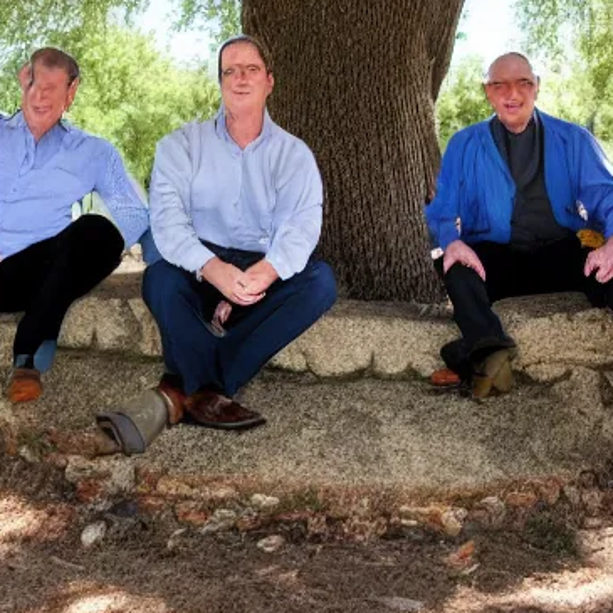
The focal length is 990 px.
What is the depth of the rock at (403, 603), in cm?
294.5
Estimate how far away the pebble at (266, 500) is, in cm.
357.4
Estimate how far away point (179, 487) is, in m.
3.648
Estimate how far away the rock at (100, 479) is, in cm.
377.5
